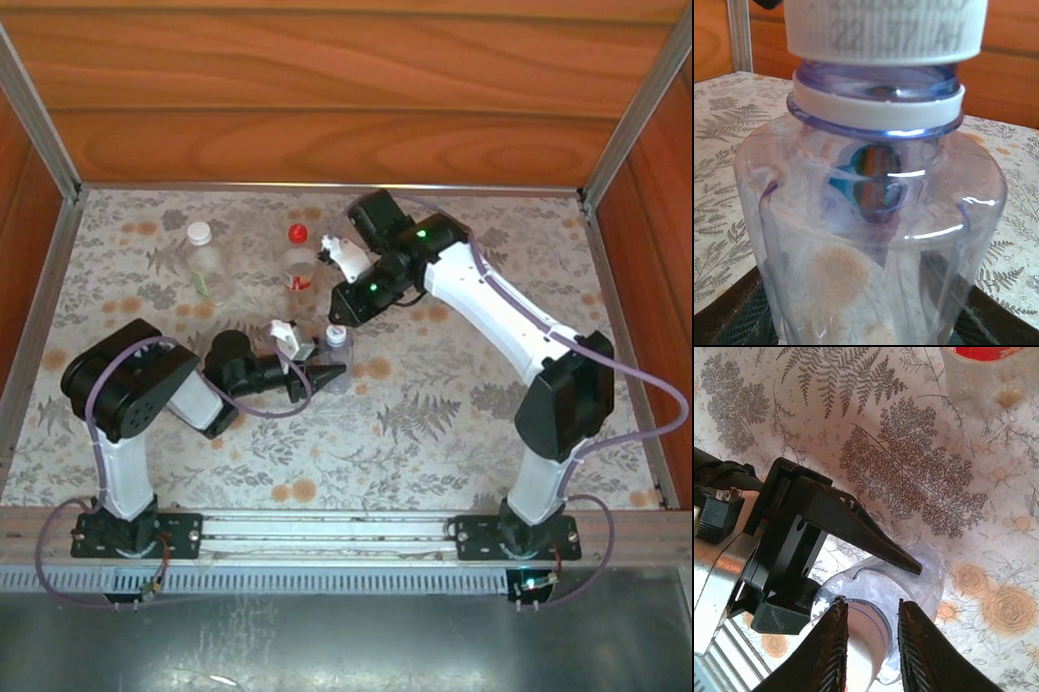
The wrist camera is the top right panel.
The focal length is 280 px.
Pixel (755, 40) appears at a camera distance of 685 mm.
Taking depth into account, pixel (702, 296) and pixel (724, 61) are 672 mm apart.
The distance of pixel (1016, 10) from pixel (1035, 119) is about 220 mm.
